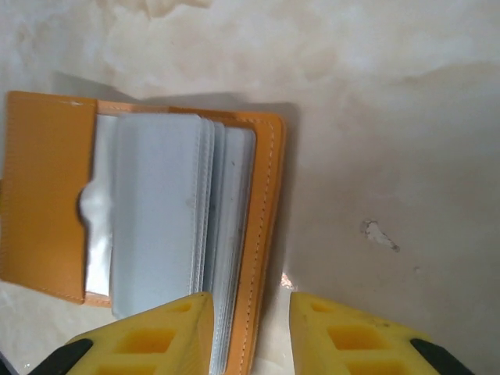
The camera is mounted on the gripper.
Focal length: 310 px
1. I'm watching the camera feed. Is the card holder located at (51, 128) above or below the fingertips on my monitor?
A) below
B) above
B) above
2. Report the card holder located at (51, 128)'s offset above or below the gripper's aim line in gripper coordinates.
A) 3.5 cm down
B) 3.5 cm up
B) 3.5 cm up
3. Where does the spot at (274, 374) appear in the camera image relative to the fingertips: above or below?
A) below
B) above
A) below
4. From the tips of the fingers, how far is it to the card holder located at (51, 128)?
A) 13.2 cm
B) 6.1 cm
A) 13.2 cm
